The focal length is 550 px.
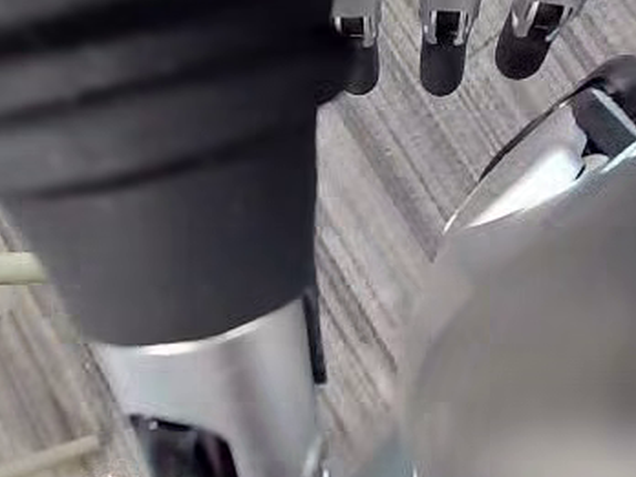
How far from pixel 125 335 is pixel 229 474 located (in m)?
0.023

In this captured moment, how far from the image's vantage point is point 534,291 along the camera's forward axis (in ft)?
0.283

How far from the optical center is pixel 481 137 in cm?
55.8

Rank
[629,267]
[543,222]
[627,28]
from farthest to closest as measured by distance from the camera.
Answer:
[627,28] → [543,222] → [629,267]

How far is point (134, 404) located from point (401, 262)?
1.804 ft

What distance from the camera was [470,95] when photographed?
56.0 cm

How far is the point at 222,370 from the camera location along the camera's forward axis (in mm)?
64

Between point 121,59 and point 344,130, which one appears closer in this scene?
point 121,59

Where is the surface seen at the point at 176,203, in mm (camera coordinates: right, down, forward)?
(-14, -3, 55)

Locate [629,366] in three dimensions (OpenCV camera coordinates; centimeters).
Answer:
(3.8, 1.5, 6.4)

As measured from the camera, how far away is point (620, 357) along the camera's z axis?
6.6 centimetres

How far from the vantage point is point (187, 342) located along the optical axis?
0.202 ft

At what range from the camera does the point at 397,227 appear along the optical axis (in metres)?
0.605

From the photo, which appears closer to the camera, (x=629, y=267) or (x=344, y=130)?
(x=629, y=267)

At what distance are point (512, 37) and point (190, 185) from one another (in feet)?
0.483

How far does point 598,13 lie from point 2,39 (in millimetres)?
574

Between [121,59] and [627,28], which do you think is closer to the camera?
[121,59]

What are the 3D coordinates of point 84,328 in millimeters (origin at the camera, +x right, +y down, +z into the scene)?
(-26, 10, 65)

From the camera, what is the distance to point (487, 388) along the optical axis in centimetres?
8.4

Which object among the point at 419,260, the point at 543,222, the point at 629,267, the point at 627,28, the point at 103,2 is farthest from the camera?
the point at 419,260

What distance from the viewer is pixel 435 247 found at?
0.587 metres

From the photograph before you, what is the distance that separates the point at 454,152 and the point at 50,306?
646 millimetres

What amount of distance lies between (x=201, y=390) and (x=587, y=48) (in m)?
0.557
